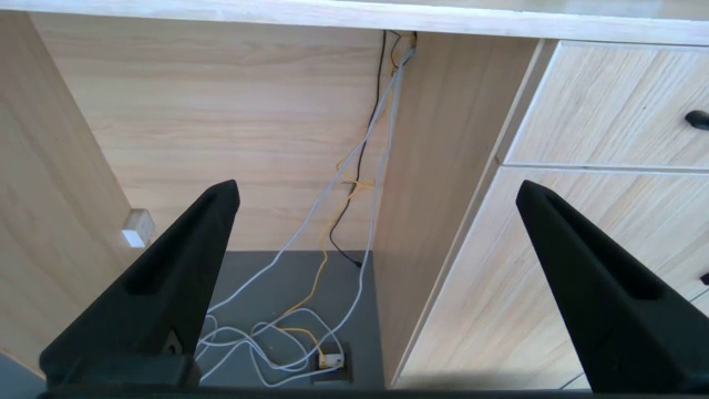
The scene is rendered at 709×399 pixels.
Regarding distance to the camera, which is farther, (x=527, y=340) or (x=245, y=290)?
(x=245, y=290)

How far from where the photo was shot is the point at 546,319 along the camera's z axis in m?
0.608

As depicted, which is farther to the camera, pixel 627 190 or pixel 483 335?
pixel 483 335

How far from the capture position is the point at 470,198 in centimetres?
42.3

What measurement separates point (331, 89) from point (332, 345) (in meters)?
0.692

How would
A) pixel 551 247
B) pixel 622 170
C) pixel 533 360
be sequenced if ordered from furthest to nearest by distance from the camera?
1. pixel 533 360
2. pixel 622 170
3. pixel 551 247

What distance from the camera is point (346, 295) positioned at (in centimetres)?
115.5

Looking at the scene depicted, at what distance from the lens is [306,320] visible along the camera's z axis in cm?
110.2

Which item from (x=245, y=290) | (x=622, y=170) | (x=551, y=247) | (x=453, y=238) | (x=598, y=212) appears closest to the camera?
(x=551, y=247)

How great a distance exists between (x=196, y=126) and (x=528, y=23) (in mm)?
828

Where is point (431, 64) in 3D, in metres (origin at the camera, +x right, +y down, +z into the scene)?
(0.125, -0.240, 0.620)

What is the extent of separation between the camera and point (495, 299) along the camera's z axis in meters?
0.554

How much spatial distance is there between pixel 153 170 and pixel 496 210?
918mm

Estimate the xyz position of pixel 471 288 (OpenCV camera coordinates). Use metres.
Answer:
(0.163, 0.113, 0.530)

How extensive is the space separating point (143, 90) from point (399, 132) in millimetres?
583

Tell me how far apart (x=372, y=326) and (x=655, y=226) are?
0.798 meters

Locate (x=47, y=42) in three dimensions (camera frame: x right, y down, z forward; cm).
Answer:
(-62.5, -33.7, 75.4)

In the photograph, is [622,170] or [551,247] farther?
[622,170]

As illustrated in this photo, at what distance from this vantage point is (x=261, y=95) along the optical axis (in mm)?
854

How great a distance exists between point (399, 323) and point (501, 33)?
0.669 m

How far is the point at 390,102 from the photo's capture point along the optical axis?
2.805 ft

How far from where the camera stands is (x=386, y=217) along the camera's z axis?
100.1 cm

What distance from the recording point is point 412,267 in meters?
0.702
